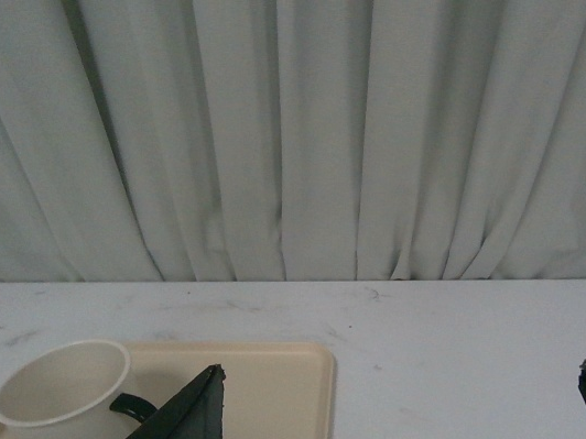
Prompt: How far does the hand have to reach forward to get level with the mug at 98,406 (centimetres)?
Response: Projected onto the approach axis, the distance from the fingertips to the mug at 98,406 comes to 14.9 centimetres.

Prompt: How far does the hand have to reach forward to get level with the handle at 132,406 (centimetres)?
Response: Projected onto the approach axis, the distance from the fingertips to the handle at 132,406 comes to 15.8 centimetres.

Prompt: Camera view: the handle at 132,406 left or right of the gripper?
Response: To grasp the handle at 132,406, the jaws have to slide left.

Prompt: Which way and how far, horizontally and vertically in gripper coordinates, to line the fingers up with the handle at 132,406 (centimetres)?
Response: In the tool frame, pointing the fingers straight at the handle at 132,406 calls for a shift of 17.4 centimetres left and 18.7 centimetres down.

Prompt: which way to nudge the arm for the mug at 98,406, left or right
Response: For alignment with the mug at 98,406, the direction of travel is left.

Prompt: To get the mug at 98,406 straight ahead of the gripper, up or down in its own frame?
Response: For pointing at the mug at 98,406, the required vertical shift in the gripper's frame is down.

